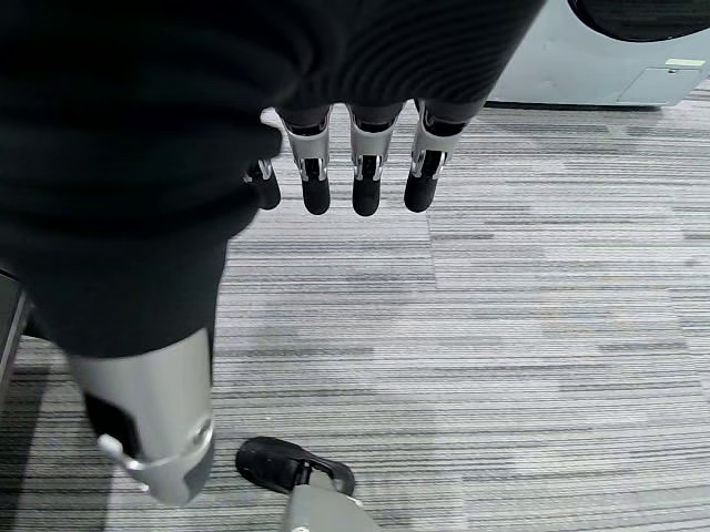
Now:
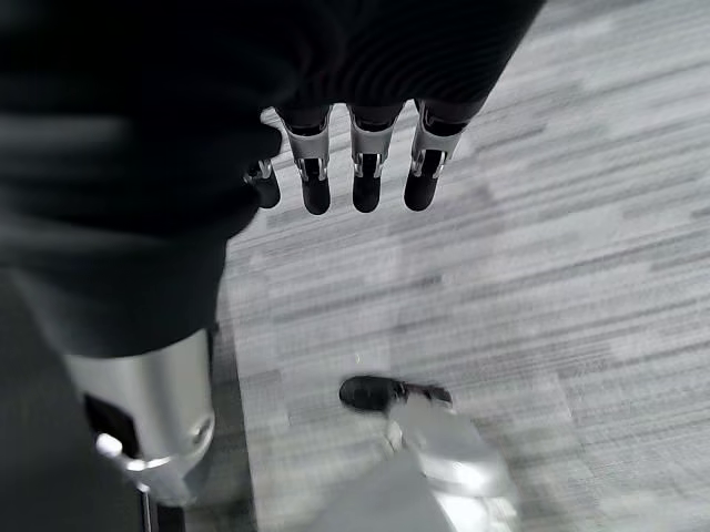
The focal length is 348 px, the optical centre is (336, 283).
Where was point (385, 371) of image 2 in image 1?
[293, 437]
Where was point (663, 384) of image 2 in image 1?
[554, 505]
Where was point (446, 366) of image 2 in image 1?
[357, 444]
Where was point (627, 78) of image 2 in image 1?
[565, 216]
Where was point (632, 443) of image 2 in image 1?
out of view
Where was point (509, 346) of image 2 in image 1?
[422, 435]
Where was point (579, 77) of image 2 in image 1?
[527, 203]
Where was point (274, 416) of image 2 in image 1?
hidden
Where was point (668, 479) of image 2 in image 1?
out of view
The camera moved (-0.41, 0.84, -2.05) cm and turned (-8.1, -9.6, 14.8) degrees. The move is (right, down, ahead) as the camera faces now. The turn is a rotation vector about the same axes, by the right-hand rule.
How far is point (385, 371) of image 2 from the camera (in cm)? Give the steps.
Same point in image 1: (293, 437)
Lens distortion: small
With the camera's turn undone = (293, 437) rotated by (8.1, 9.6, -14.8) degrees = (384, 380)
Parallax in y = 380 − 371 = 9 px, too small to triangulate
Estimated depth ≈ 60.8 cm
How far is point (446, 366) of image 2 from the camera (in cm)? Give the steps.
Same point in image 1: (357, 444)
Lens distortion: small
With the camera's turn undone = (357, 444) rotated by (8.1, 9.6, -14.8) degrees = (447, 375)
Parallax in y = 375 − 366 = 9 px, too small to triangulate
Estimated depth ≈ 59.2 cm
